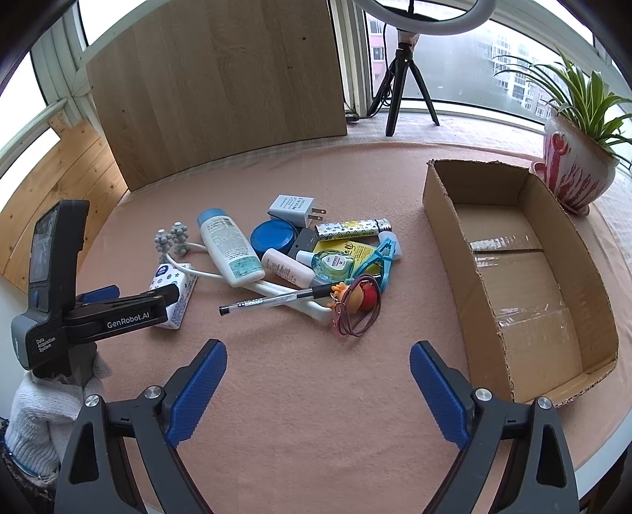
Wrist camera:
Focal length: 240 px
### I need to know which of pixel x=241, y=259 and pixel x=327, y=428 is farther from the camera.
Pixel x=241, y=259

### What distance separates pixel x=241, y=259 from pixel x=379, y=439? A rough figure will do.
20 centimetres

### Need the closer of pixel x=182, y=201 and pixel x=517, y=338 to the camera.
Pixel x=517, y=338

### How far away from the viewer does pixel x=324, y=155 sit? A rough figure will do.
37 centimetres

### Is pixel x=379, y=439 farther from the camera than pixel x=386, y=210, or is it the other way around?
Pixel x=386, y=210

### How far are pixel x=327, y=428 and pixel x=324, y=155 from each other? A rough figure will do.
38 centimetres

### Estimate, in the real 3D scene, the distance from pixel x=517, y=338 to pixel x=182, y=201. A rough figure will do.
51 centimetres

